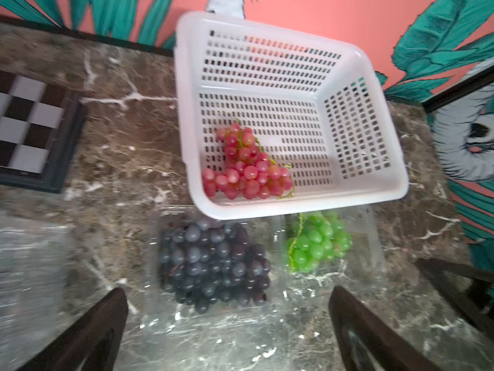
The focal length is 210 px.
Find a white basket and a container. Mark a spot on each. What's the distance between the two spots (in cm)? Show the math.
White basket: pixel (296, 83), depth ≈ 41.6 cm
Container: pixel (172, 318), depth ≈ 27.6 cm
Offset across the image ≈ 41.2 cm
Depth offset = 41.6 − 27.6 = 14.0 cm
Distance = √(offset across the image² + depth offset²) = √(41.2² + 14.0²) = 43.5 cm
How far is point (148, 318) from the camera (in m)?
0.268
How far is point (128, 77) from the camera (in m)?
0.342
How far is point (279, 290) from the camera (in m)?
0.330
